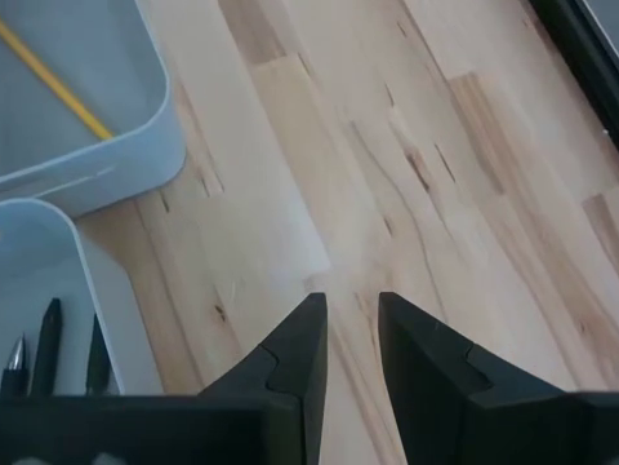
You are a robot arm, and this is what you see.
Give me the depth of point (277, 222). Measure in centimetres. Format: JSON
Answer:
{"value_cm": 26.8}
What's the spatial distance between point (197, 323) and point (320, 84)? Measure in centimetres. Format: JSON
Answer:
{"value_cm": 18.0}
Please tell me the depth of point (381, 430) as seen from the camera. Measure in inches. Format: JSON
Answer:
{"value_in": 9.7}
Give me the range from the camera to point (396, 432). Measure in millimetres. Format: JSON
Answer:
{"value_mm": 247}
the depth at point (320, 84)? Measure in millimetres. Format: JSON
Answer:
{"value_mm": 293}
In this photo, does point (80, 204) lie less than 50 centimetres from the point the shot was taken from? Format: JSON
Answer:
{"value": true}
